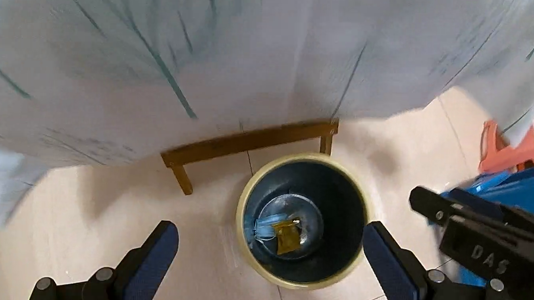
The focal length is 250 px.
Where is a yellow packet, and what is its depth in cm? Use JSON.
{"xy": [288, 234], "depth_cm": 59.9}
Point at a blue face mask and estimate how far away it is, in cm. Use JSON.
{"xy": [264, 227], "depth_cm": 59.9}
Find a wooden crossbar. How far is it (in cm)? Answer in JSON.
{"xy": [249, 139], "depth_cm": 51.9}
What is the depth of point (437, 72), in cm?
14.5
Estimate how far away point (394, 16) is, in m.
0.094
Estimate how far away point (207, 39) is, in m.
0.093
